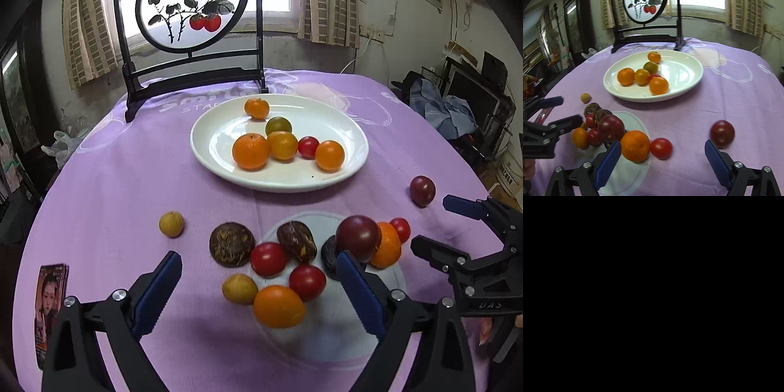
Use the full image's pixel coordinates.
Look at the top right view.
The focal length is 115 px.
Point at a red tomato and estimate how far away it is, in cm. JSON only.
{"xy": [660, 148], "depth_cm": 14.3}
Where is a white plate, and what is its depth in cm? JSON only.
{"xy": [681, 64], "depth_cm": 32.0}
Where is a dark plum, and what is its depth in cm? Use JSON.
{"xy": [611, 127], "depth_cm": 13.5}
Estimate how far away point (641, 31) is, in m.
1.03
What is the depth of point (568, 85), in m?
0.33
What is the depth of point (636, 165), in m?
0.15
